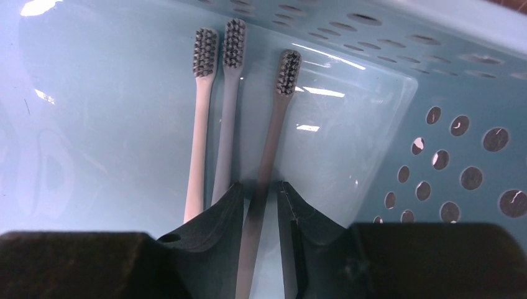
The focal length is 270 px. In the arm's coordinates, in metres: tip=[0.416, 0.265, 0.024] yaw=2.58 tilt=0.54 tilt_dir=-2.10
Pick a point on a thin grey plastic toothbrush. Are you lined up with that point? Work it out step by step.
Thin grey plastic toothbrush: pixel (289, 57)
Spot straight below the gripper: (249, 184)
Gap right in the image ~ 0.020 m
Gap up in the image ~ 0.067 m
Image right, in the arm's axes = (cos(yaw), sin(yaw)) = (cos(2.58), sin(2.58)) = (-0.846, 0.533)
Image up, in the arm's axes = (-sin(yaw), cos(yaw)) = (-0.533, -0.846)
Move = gap right * image right + gap up * image up = 0.020 * (-0.846, 0.533) + 0.067 * (-0.533, -0.846) = (-0.053, -0.046) m
New position = tip + move = (0.416, 0.265) + (-0.053, -0.046) = (0.363, 0.219) m
Length of the move = sqrt((-0.053)**2 + (-0.046)**2) = 0.070 m
Lined up (within 0.02 m)? 0.070 >= 0.02, so no
